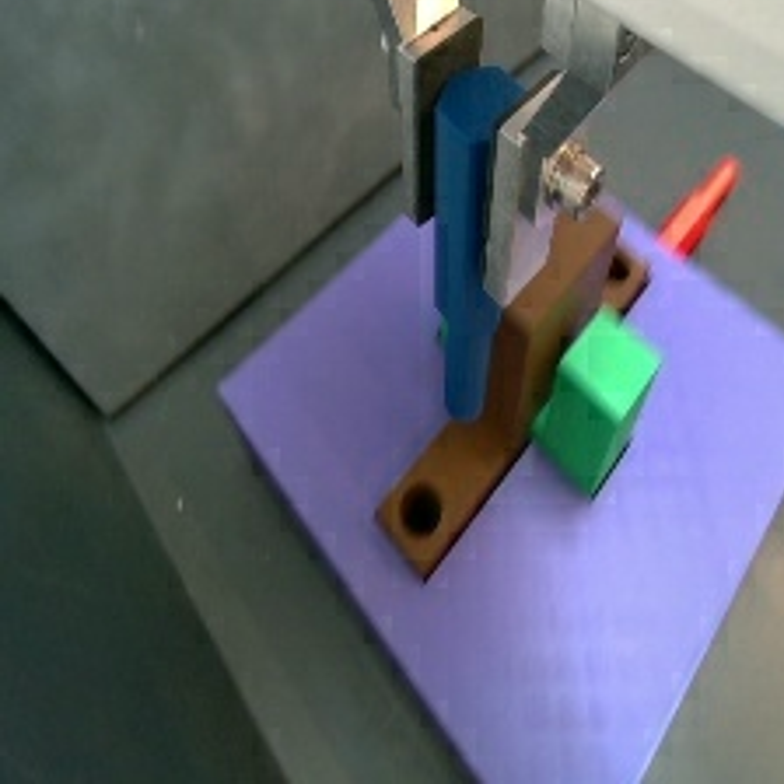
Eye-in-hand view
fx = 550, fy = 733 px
Q1. width of the green block, in cm? Tell me briefly.
A1. About 3.3 cm.

Q2. Give the depth of the green block relative to the camera. Answer in cm. Tell me briefly.
A2. 22.1 cm, roughly.

Q3. I need to know which is nearer the camera, the board or the brown bar. Tell me briefly.
A3. The brown bar is nearer.

